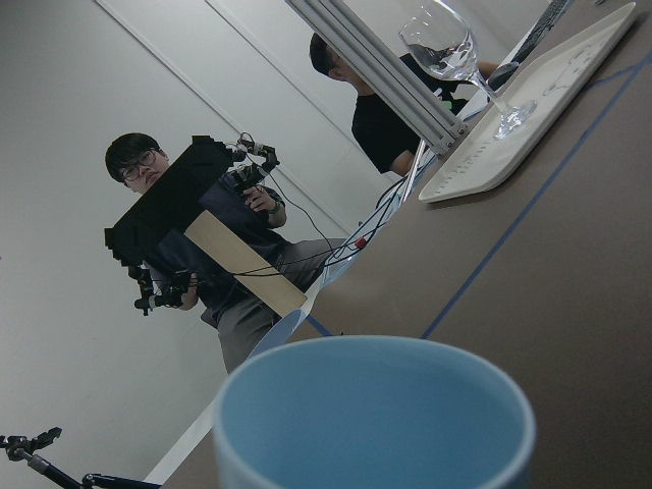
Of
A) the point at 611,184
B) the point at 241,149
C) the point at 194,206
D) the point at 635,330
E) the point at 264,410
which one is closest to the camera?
the point at 264,410

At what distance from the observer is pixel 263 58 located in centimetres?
274.0

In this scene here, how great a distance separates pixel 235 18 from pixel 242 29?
6.9cm

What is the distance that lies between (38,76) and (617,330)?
2953 millimetres

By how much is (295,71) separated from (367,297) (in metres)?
2.430

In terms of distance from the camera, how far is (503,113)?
2.143 ft

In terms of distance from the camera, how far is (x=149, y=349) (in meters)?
2.578

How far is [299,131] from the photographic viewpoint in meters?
2.782

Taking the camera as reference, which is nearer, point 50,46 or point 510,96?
point 510,96

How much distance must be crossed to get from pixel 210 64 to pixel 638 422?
9.260 feet

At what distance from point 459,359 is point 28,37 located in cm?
303.5

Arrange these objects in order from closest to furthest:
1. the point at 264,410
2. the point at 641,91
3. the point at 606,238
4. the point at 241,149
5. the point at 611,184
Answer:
the point at 264,410
the point at 606,238
the point at 611,184
the point at 641,91
the point at 241,149

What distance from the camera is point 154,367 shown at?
2.582 meters

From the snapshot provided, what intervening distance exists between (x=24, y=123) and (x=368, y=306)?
2589 mm

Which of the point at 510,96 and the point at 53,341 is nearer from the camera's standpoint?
the point at 510,96

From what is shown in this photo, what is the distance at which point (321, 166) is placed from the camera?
2809mm

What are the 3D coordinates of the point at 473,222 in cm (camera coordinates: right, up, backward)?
(16.0, 2.7, -51.7)

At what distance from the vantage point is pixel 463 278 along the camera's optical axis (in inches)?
17.35

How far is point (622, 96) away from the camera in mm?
444

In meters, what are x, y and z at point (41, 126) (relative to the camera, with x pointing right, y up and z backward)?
(-1.503, 0.634, -2.488)

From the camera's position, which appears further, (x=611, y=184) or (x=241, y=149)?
(x=241, y=149)

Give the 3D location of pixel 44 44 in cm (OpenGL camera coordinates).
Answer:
(-149.7, 107.7, -249.9)

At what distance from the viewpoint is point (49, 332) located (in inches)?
96.99
